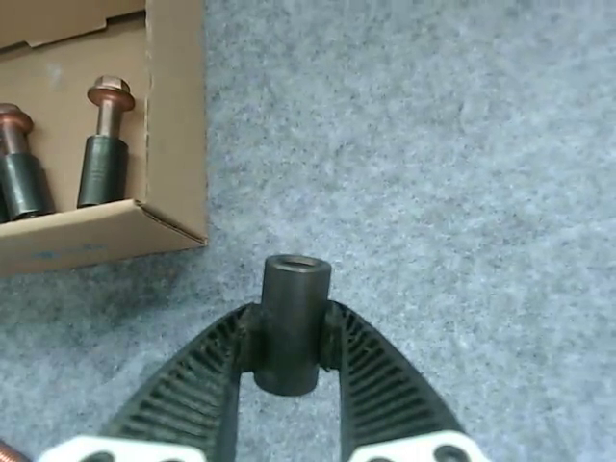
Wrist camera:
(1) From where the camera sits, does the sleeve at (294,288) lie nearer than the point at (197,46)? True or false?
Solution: true
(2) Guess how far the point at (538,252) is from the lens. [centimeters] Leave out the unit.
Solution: 16.5
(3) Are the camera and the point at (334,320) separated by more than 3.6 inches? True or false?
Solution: true
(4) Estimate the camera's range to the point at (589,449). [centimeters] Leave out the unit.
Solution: 14.5
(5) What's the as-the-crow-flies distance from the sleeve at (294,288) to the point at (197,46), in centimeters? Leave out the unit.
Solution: 15.4
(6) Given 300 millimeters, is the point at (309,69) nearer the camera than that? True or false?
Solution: true
